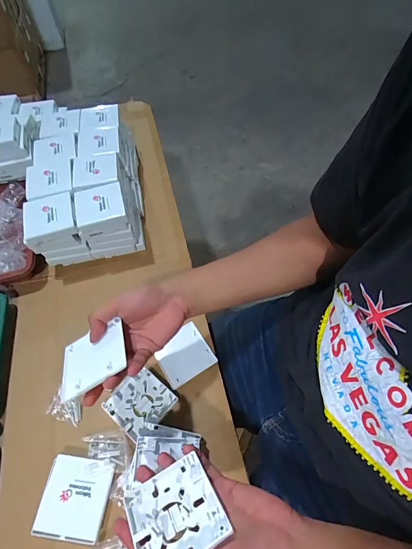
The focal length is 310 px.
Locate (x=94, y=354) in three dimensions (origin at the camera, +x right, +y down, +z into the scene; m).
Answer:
(-0.135, 0.097, 0.383)

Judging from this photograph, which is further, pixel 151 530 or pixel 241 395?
pixel 241 395

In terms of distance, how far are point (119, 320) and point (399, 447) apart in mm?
321

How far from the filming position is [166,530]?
304 mm

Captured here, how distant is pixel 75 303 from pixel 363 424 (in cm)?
50.5

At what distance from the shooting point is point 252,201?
158.7 centimetres

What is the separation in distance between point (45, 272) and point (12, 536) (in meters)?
0.423

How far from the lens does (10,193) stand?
27.67 inches

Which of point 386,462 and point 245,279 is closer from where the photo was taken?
point 386,462

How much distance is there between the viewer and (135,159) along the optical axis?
2.472 ft

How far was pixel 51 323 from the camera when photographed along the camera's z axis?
0.577 meters

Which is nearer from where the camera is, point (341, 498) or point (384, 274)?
point (384, 274)

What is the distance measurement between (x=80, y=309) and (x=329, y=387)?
0.445 m

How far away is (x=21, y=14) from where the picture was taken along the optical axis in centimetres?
202.2

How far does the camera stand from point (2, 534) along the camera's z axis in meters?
0.438

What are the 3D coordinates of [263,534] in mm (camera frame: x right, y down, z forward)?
(51, 228, 277)

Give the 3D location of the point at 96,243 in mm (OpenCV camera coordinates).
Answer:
(-207, -59, 595)

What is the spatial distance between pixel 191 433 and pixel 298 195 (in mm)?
1416

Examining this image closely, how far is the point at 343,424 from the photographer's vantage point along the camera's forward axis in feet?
1.065

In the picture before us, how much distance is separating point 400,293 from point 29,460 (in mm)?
554

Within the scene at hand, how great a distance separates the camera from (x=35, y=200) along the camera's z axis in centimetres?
57.6

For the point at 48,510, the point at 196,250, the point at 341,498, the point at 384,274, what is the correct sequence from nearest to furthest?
the point at 384,274
the point at 341,498
the point at 48,510
the point at 196,250

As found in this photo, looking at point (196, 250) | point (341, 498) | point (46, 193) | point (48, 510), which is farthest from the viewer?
point (196, 250)
